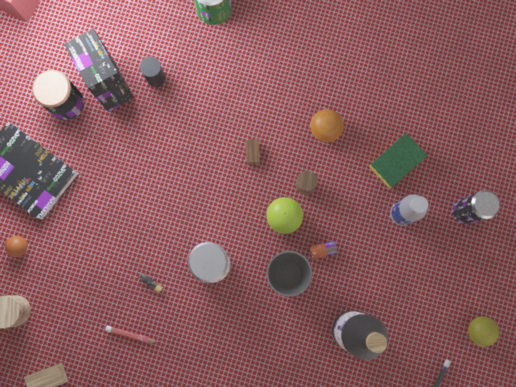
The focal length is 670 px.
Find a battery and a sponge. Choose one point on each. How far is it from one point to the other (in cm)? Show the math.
Battery: at (323, 250), depth ≈ 133.0 cm
Sponge: at (397, 160), depth ≈ 135.4 cm
Difference across the image ≈ 23.3 cm
Depth difference = 135.4 - 133.0 = 2.4 cm
Distance = √(difference across the image² + depth difference²) = √(23.3² + 2.4²) = 23.4 cm
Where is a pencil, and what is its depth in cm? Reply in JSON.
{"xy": [129, 334], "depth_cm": 132.4}
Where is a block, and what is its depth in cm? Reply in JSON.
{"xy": [47, 377], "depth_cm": 129.6}
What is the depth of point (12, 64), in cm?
141.1
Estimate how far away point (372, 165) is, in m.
1.354
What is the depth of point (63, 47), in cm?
141.5
